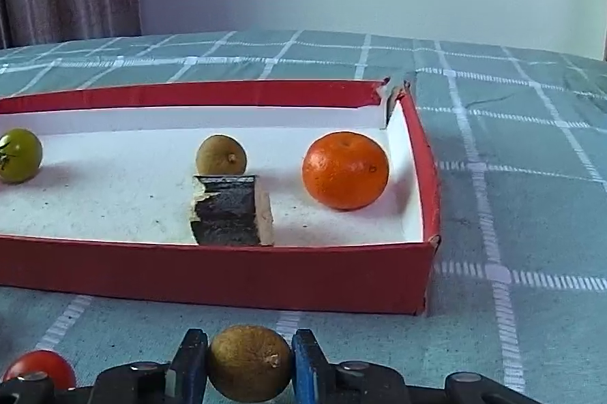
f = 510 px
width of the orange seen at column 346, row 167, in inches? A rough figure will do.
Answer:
I'd say 2 inches.
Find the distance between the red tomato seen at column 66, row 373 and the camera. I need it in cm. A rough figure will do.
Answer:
About 16 centimeters from the camera.
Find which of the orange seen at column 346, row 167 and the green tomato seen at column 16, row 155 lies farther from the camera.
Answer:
That's the green tomato.
